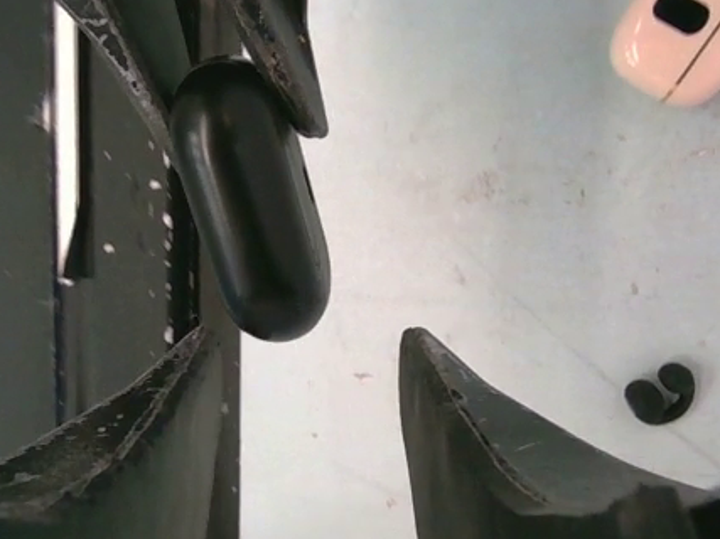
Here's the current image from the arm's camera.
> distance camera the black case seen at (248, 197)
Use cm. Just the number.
15.3
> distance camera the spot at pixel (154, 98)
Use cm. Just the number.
15.6
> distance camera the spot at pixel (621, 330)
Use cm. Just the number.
30.1
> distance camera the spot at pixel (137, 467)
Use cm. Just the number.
8.3
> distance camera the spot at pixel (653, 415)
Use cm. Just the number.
29.2
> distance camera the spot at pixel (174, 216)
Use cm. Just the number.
33.1
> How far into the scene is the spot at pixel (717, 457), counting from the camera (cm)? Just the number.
29.9
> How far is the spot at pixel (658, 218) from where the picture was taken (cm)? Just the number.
29.4
